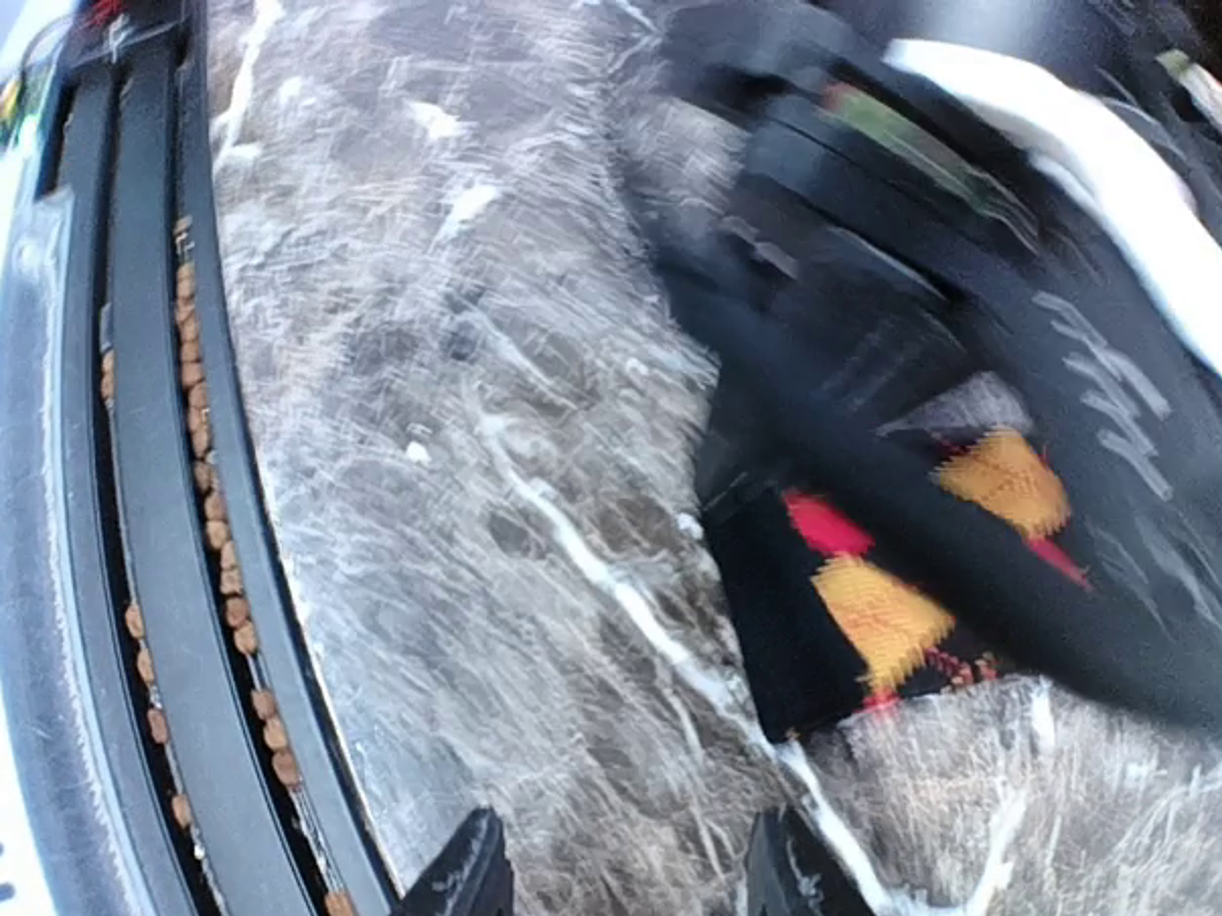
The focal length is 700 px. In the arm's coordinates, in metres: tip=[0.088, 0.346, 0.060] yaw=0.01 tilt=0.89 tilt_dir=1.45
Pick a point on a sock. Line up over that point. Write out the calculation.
Sock: at (892, 598)
Going straight down, the gripper lands at: (594, 822)
Error right in the image ≈ 0.074 m
Error up in the image ≈ 0.051 m
Image right, in the arm's axes = (cos(yaw), sin(yaw)) = (cos(0.01), sin(0.01)) = (1.000, 0.010)
Image up, in the arm's axes = (-sin(yaw), cos(yaw)) = (-0.010, 1.000)
Move = error right × image right + error up × image up = 0.074 × (1.000, 0.010) + 0.051 × (-0.010, 1.000) = (0.073, 0.052) m
Target = tip + move = (0.088, 0.346) + (0.073, 0.052) = (0.161, 0.398) m
Length of the move = √(0.073² + 0.052²) = 0.090 m
Lined up already (within 0.02 m)? 0.090 ≥ 0.02, so no
